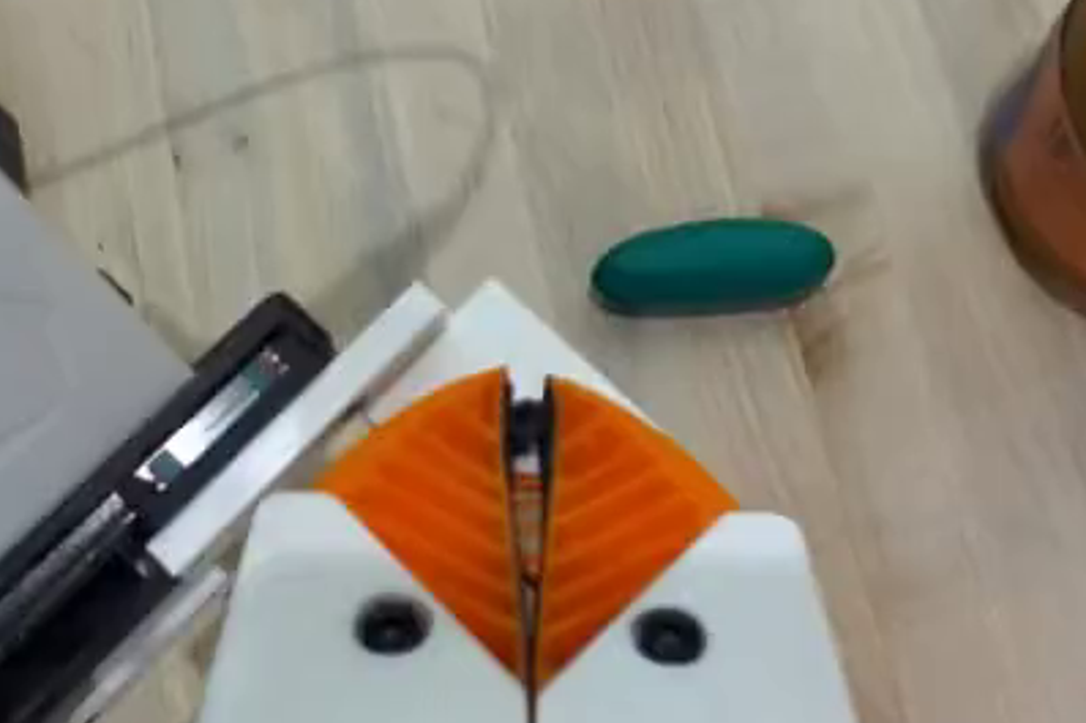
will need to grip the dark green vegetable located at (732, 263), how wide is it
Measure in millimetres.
35 mm
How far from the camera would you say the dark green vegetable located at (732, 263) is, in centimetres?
37.4 cm
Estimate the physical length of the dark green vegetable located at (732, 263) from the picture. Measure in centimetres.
9.2 cm
